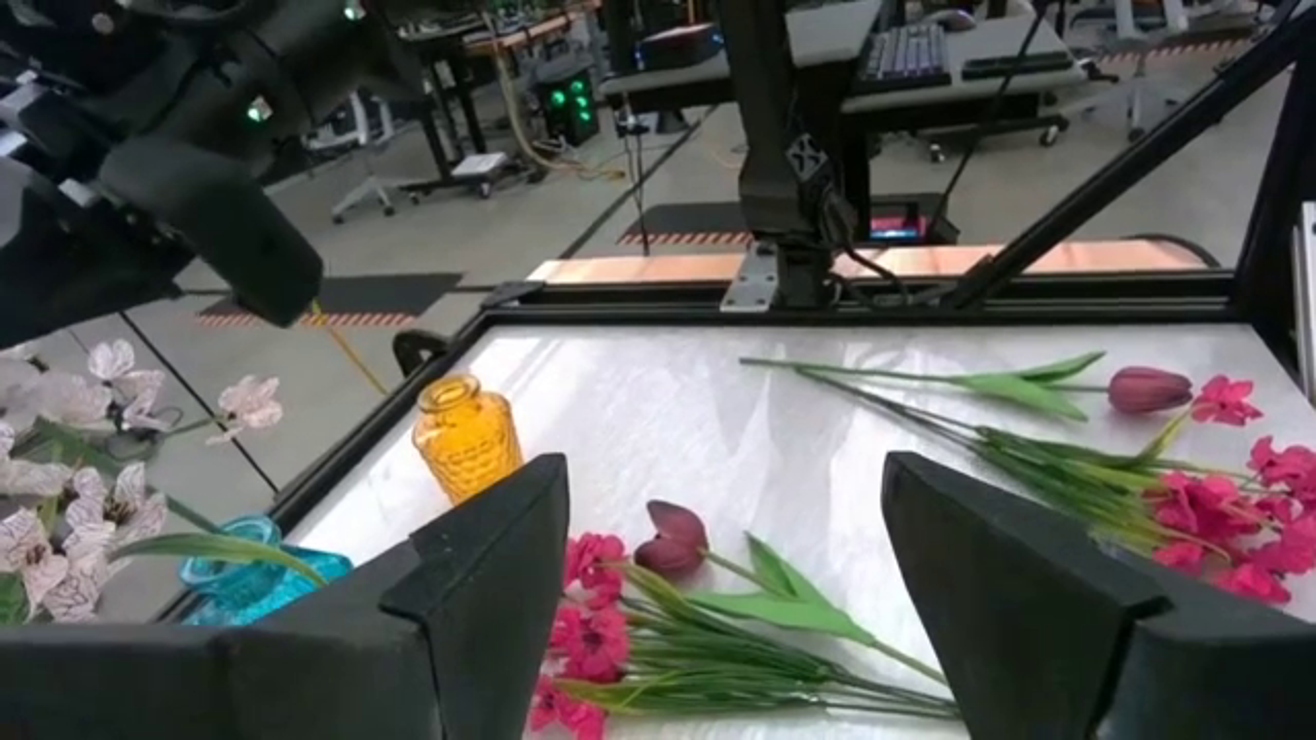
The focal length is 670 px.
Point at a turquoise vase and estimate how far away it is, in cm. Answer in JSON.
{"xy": [249, 588], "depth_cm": 33.8}
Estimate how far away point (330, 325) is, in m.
2.838
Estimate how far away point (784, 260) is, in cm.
65.5
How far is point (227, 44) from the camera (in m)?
0.246
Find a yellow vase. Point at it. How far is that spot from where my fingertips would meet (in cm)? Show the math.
Where the fingertips would meet: pixel (725, 493), depth ≈ 11.0 cm
Yellow vase: pixel (463, 434), depth ≈ 48.6 cm
Forward = object depth - fingertip depth = 48.6 - 11.0 = 37.6 cm
Right of the fingertips ≈ -15.6 cm
Down from the fingertips ≈ 2.3 cm
Distance = √(forward² + right² + down²) = √(37.6² + (-15.6)² + 2.3²) = 40.8 cm
